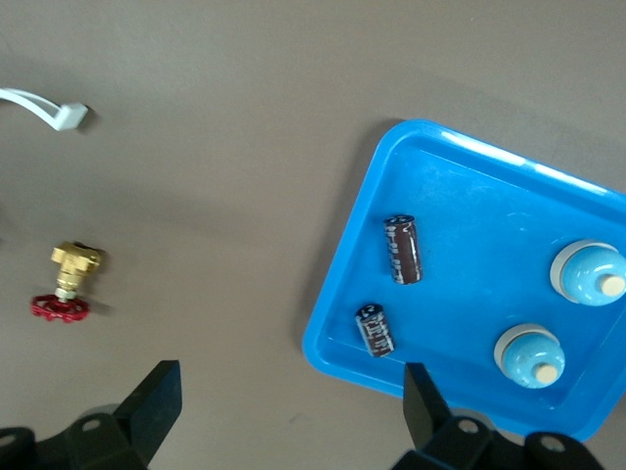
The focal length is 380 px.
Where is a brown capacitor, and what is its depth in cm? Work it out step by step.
Location: (401, 234)
Endpoints: (398, 215), (408, 283)
Size in the image = sqrt((408 - 398)**2 + (283 - 215)**2) = 69 px
Physical size ~ 6.5 cm
Distance from the camera = focal length * physical size / size in the image = 380 * 6.5 / 69 = 35.8 cm
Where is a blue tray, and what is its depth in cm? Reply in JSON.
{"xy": [496, 212], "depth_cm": 36.8}
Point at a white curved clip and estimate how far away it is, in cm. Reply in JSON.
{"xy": [66, 117], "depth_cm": 32.9}
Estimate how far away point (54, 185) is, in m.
0.371
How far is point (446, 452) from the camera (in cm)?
9.1
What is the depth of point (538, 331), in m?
0.385
